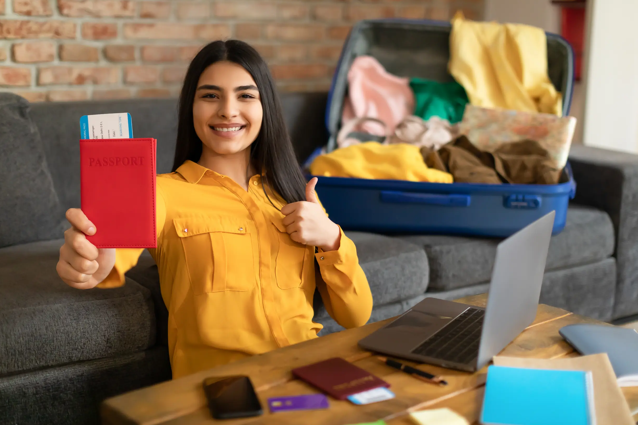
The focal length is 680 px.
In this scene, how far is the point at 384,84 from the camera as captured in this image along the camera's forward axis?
2.53 m

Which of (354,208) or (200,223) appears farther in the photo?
(354,208)

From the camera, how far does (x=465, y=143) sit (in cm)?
211

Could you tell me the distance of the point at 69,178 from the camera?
6.47 feet

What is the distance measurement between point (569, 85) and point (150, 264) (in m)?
1.64

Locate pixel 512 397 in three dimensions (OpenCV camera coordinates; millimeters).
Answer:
(251, 241, 885)

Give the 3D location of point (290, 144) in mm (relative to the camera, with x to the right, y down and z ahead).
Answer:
(-60, -144, 1437)

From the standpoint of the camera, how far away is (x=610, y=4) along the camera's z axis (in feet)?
9.00

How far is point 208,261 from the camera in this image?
4.17 ft

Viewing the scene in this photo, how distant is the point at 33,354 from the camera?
4.30 ft

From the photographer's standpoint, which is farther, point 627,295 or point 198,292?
point 627,295

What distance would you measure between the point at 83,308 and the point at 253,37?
160 centimetres

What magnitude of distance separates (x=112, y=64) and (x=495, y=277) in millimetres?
1848

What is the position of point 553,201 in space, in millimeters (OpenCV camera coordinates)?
(665, -32, 1932)

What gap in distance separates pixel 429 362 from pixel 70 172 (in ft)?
4.42

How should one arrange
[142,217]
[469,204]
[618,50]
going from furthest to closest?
[618,50] → [469,204] → [142,217]

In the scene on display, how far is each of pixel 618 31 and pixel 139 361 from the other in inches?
92.0

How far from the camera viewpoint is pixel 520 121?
2181mm

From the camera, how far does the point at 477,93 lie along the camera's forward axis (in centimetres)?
246

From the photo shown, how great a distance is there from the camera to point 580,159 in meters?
2.32

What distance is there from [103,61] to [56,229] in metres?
0.75

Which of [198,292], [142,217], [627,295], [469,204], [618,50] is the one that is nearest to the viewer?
[142,217]

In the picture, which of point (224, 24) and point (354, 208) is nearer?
point (354, 208)
